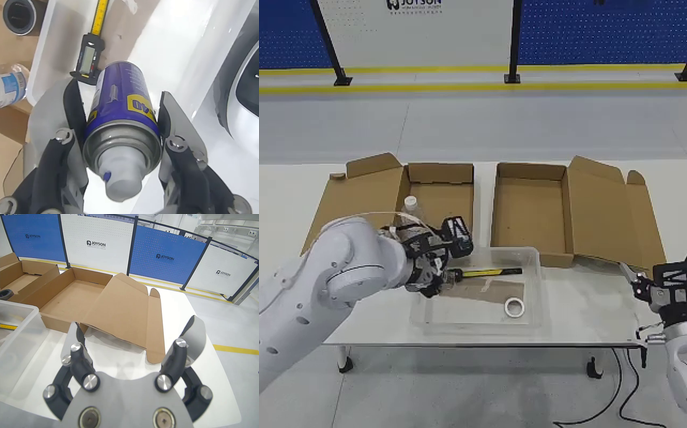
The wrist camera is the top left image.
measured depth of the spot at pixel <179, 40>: 28.2 centimetres.
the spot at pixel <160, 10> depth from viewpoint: 27.3 centimetres.
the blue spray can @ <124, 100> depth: 12.0 centimetres.
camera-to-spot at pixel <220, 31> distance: 27.2 centimetres.
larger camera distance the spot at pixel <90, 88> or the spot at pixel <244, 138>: The spot at pixel <244, 138>.
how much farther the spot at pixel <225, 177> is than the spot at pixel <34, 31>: 84.7 centimetres.
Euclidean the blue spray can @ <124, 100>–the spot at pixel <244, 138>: 76.5 centimetres.
